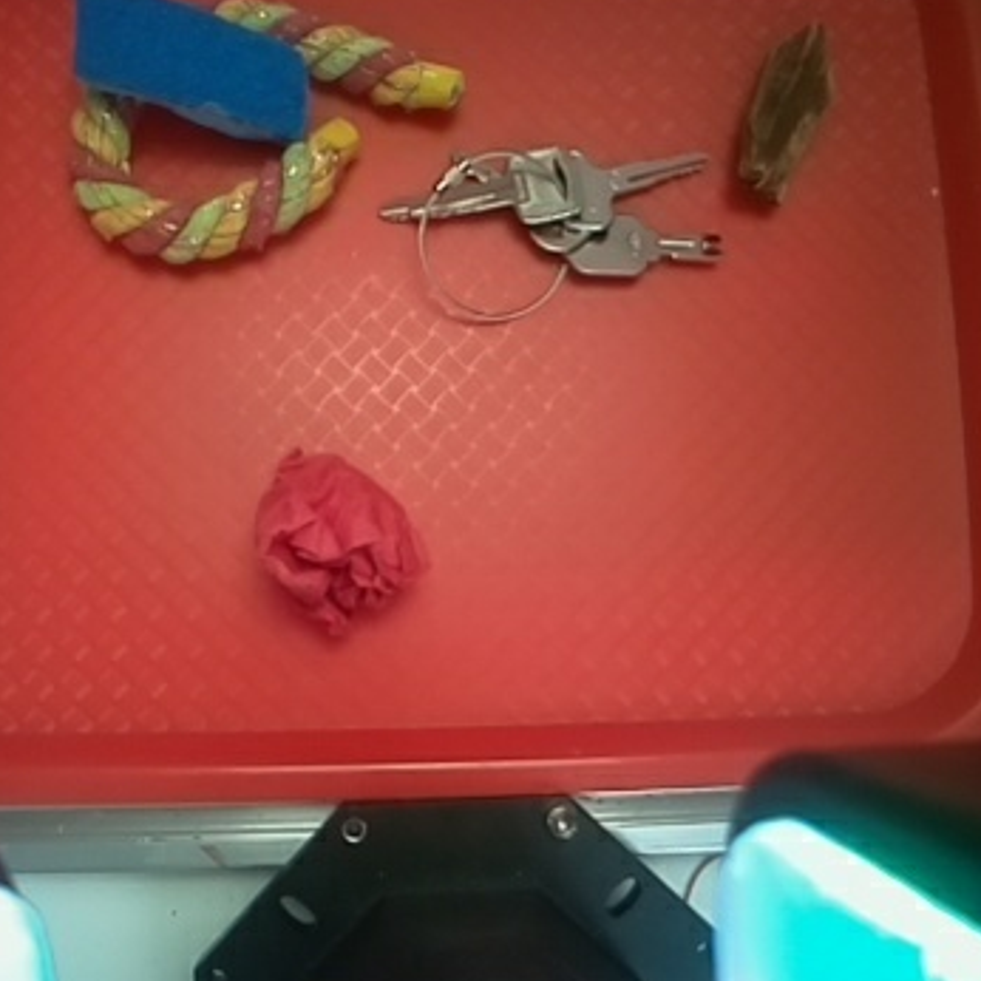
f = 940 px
The blue sponge @ <191, 55> gets reached by a sideways scan starting at the image centre if the scan goes which way, right or left?
A) right B) left
B
The blue sponge @ <191, 55> should sit in the middle of the final image. Trimming is not allowed, only adding canvas: which side, left or right?
A) right B) left
B
